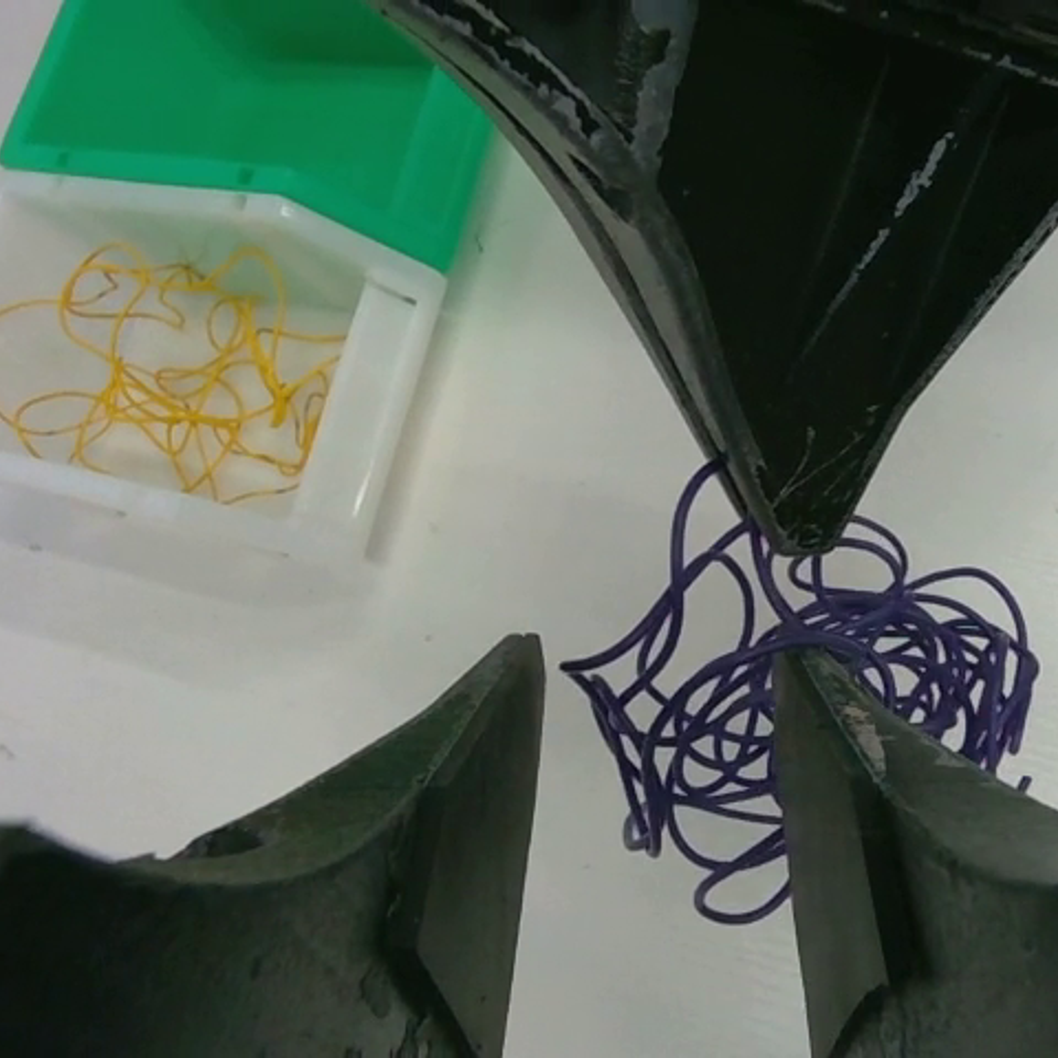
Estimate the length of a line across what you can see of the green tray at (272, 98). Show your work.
Real span ≈ 18.4 cm
Edge pixels: (46, 51), (483, 155)
Span in pixels = √((483 - 46)² + (155 - 51)²) = 449 px
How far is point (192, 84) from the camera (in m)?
0.436
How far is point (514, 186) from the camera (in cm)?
40.4
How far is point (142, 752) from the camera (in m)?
0.389
